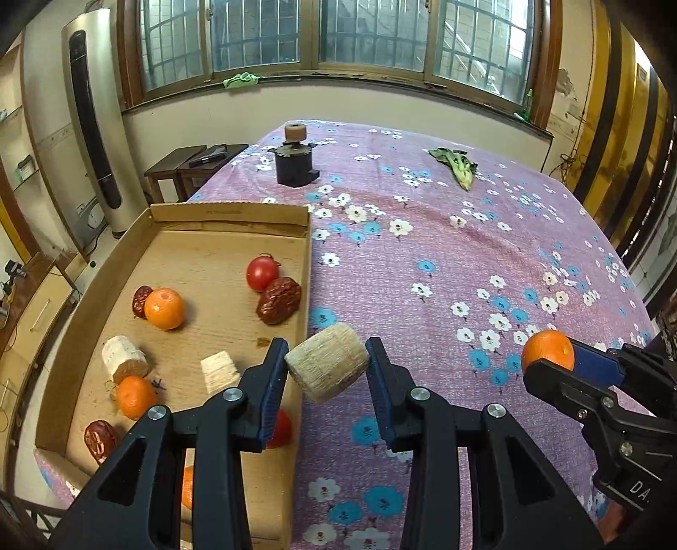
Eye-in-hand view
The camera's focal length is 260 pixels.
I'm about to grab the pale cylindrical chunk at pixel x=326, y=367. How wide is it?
about 3.2 centimetres

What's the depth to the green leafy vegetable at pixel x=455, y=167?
about 43.0 centimetres

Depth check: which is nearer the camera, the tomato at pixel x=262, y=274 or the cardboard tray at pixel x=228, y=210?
the tomato

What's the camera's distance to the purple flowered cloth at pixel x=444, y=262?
about 27.3 centimetres

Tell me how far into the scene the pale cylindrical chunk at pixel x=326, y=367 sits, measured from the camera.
about 10.0 centimetres

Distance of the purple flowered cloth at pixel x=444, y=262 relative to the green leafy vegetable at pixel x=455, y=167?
about 27.7 centimetres

